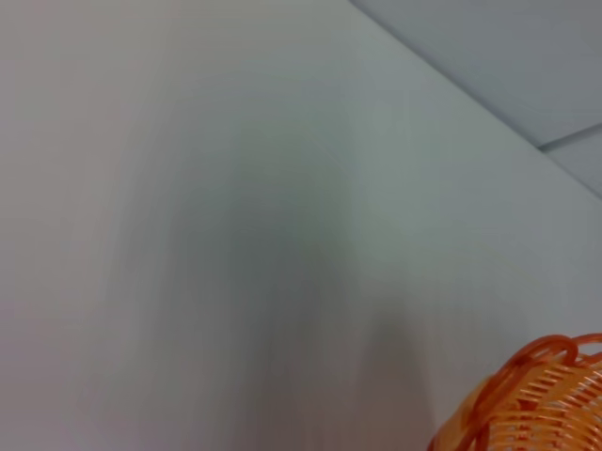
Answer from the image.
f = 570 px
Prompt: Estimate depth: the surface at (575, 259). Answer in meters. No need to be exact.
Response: About 0.46 meters

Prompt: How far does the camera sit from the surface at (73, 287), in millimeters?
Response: About 180 millimeters

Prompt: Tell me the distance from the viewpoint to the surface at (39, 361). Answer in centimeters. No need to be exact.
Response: About 17 centimeters

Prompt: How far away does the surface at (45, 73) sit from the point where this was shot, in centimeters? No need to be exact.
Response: About 19 centimeters

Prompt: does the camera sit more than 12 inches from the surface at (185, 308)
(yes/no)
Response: No

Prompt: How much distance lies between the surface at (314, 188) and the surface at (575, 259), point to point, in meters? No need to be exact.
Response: About 0.29 meters

